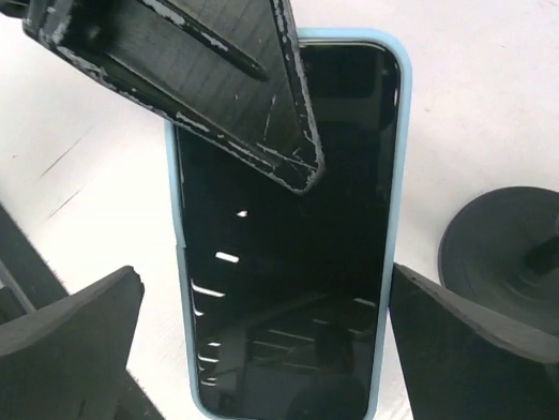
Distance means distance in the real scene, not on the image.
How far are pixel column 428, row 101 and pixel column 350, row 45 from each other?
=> roughly 0.243 m
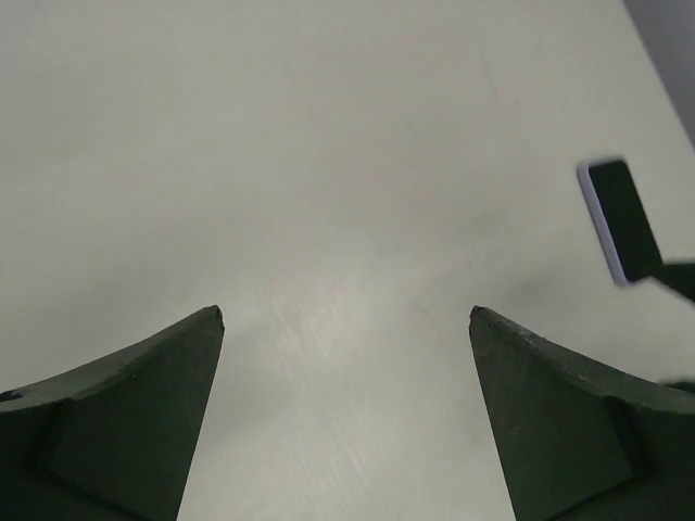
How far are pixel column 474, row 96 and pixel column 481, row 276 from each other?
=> roughly 0.200 m
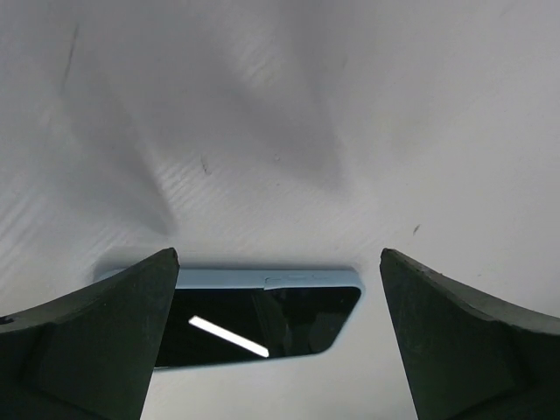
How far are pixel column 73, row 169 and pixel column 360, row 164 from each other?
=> roughly 0.121 m
